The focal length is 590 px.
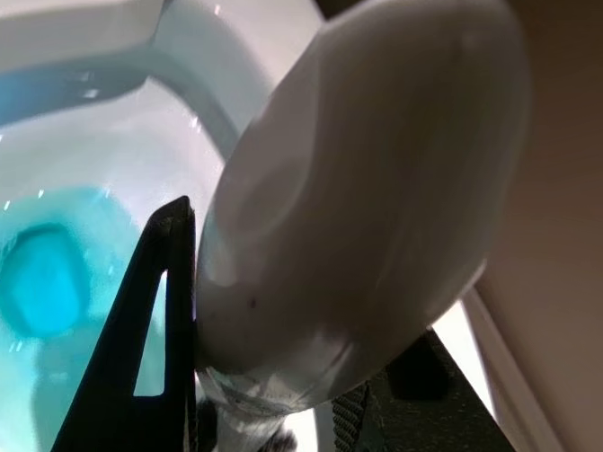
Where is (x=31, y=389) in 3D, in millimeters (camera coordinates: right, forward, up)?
(-193, 388, -117)

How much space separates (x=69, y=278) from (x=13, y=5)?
215 millimetres

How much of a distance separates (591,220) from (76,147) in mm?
402

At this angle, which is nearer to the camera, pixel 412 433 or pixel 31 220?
pixel 412 433

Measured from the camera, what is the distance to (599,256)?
19.93 inches

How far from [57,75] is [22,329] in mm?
187

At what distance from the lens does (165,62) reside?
346 mm

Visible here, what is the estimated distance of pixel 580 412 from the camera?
578 millimetres

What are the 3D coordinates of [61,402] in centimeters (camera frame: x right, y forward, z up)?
(-16.7, 38.3, -12.3)

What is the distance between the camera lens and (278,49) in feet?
1.062

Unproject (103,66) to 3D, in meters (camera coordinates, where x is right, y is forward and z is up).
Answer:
(-0.129, 0.368, 0.105)

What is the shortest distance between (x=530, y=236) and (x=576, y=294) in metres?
0.061

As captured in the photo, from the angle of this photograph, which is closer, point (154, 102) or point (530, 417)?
point (154, 102)

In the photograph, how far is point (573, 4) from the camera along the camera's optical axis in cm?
44.6

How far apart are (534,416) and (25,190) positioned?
524 mm

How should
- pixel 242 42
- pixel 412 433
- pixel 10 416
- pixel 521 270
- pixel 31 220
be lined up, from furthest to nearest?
pixel 521 270, pixel 31 220, pixel 10 416, pixel 242 42, pixel 412 433

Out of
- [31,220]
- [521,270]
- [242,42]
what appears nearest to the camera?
[242,42]

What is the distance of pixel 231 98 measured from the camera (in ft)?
1.088

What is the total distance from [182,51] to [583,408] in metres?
0.485

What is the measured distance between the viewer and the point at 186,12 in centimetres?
31.6

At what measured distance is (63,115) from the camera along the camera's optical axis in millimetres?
392

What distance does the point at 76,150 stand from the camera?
0.411 metres
